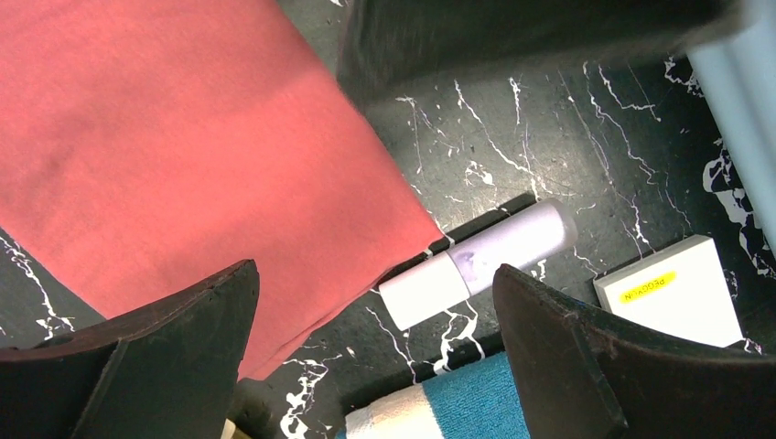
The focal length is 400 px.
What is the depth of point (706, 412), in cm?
5.4
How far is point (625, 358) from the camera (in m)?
0.070
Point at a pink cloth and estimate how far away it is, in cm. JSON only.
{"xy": [195, 157], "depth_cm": 20.8}
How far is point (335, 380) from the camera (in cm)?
25.8
